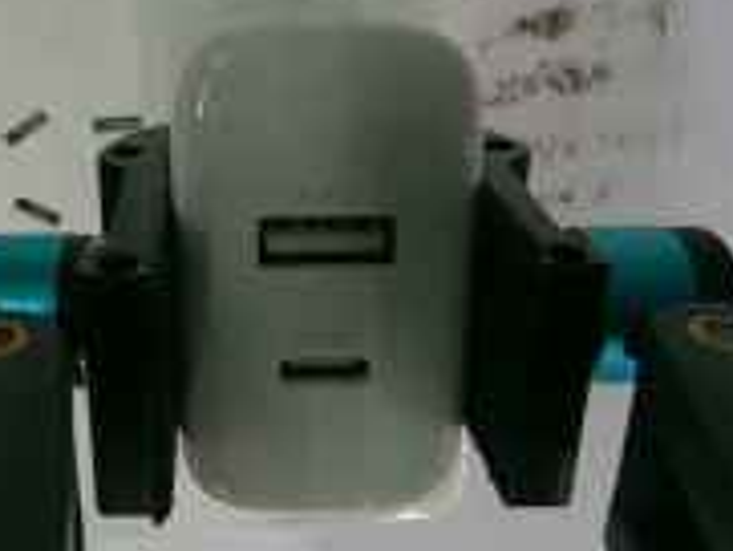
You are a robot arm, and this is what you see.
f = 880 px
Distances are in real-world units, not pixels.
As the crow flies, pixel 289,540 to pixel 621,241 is 0.127 metres.
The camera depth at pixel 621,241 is 0.098 metres.
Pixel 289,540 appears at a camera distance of 0.199 metres.
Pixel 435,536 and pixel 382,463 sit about 0.110 metres from each other.
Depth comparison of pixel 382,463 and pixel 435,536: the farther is pixel 435,536.
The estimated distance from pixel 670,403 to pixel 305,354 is 0.037 metres.
